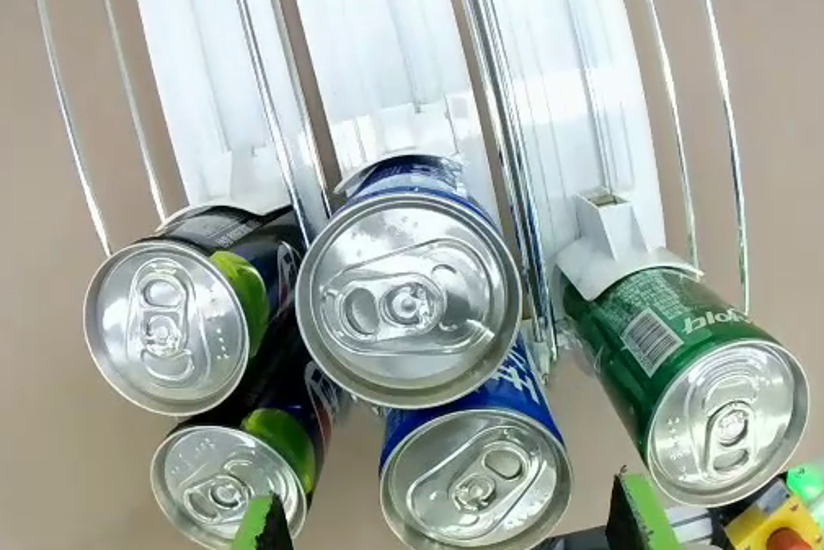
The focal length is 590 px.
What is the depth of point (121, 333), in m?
0.158
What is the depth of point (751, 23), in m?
0.221
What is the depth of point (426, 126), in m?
0.241
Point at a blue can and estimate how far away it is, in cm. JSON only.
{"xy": [475, 469], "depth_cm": 14.7}
